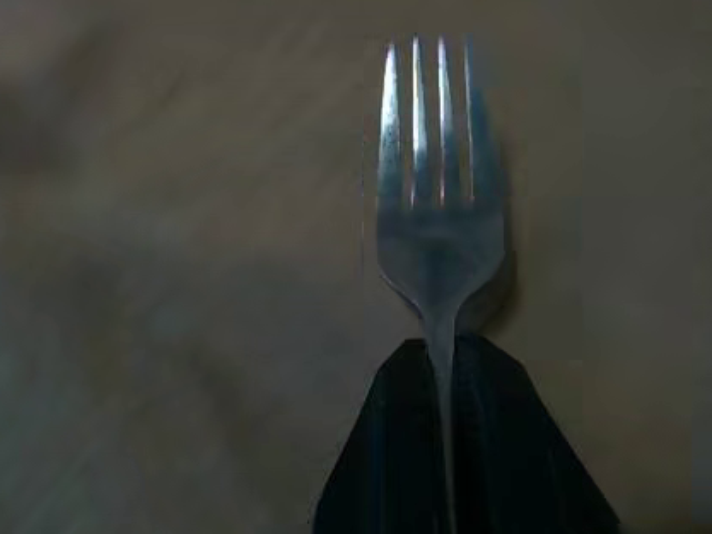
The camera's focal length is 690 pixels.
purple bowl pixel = no purple bowl visible
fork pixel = (441, 186)
